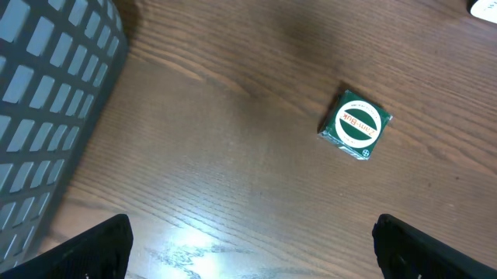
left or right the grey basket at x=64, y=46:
left
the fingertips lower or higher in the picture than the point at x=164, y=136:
lower
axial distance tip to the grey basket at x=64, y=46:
5 in
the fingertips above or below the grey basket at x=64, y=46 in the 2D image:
below
